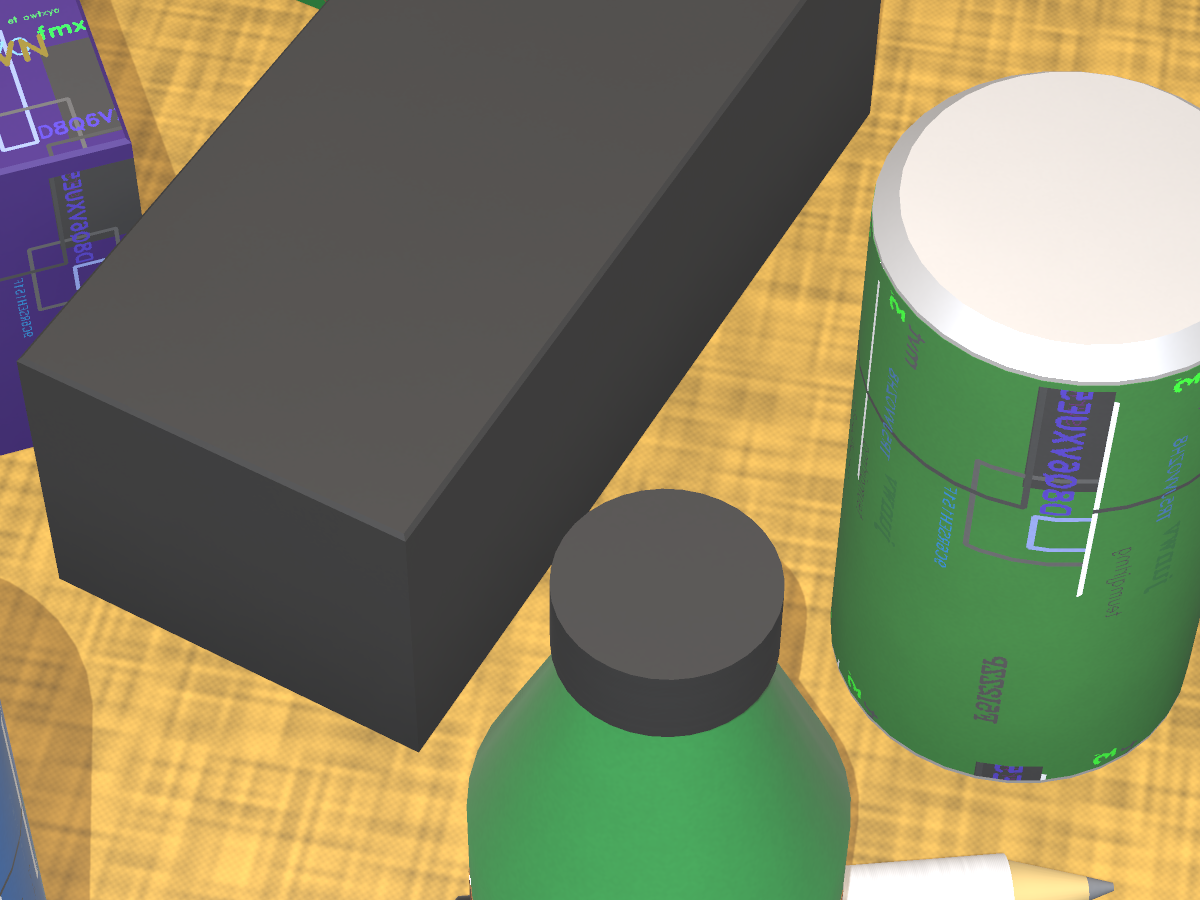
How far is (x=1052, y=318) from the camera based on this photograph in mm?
539

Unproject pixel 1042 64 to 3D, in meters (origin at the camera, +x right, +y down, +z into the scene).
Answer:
(0.094, -0.082, 0.741)

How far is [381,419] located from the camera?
59.7cm

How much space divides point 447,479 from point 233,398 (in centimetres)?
4.1

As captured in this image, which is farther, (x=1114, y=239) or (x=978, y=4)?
(x=978, y=4)

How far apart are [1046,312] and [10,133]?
195mm

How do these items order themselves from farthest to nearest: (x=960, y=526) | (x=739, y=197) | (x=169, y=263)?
(x=739, y=197), (x=169, y=263), (x=960, y=526)

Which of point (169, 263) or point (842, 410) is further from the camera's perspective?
point (842, 410)

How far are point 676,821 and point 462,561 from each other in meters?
0.160

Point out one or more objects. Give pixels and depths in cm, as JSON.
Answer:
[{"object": "can", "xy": [1027, 429], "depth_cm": 54.7}]

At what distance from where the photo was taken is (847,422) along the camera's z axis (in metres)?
0.681

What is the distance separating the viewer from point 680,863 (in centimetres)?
46.2

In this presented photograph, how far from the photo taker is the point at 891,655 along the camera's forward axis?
2.013ft

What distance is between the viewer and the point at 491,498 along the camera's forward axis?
2.010 ft

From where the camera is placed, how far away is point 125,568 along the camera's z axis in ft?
2.099

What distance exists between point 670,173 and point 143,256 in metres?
0.096

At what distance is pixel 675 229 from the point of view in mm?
645

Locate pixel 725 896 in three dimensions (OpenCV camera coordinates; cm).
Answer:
(1.7, 5.9, 46.6)
